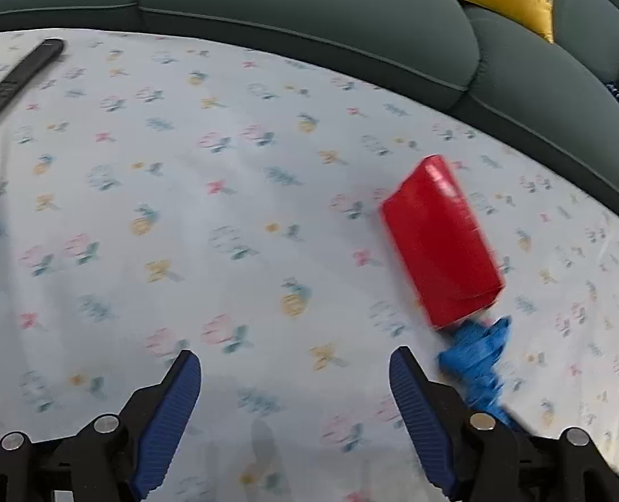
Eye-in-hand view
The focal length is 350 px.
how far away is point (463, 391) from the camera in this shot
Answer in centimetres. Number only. 18.0
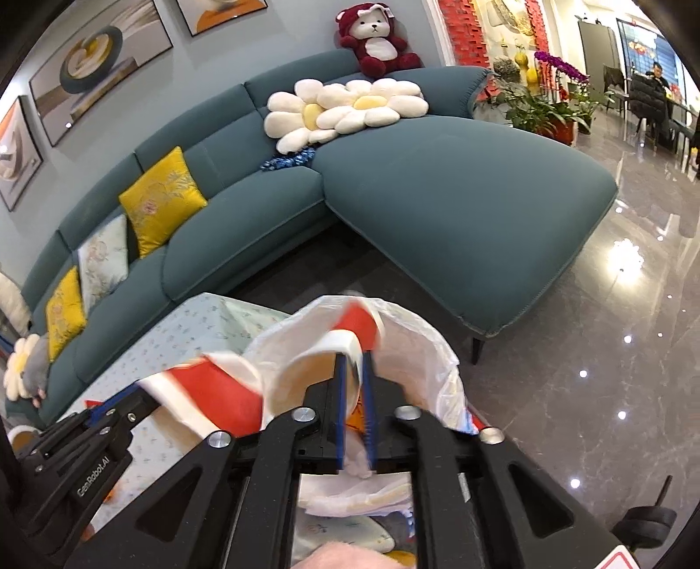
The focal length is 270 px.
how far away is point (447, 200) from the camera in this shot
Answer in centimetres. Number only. 52.4
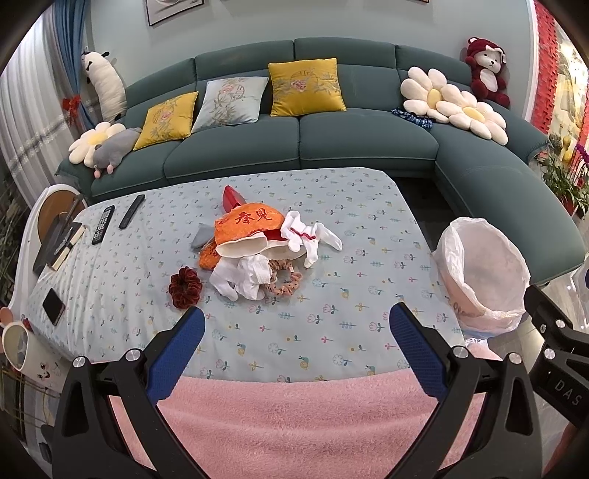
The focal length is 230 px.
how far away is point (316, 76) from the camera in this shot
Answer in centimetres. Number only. 105.9
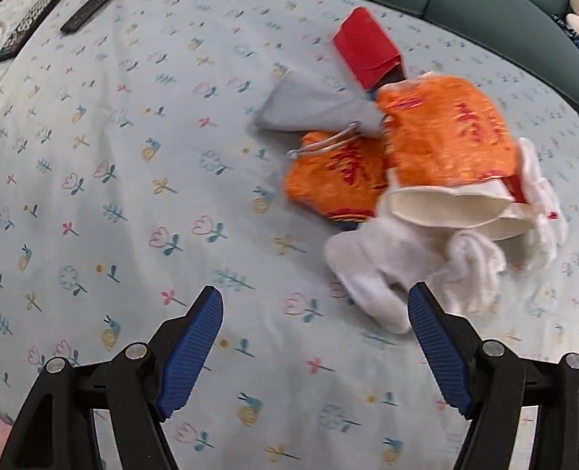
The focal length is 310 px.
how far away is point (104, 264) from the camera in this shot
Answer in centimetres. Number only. 18.1
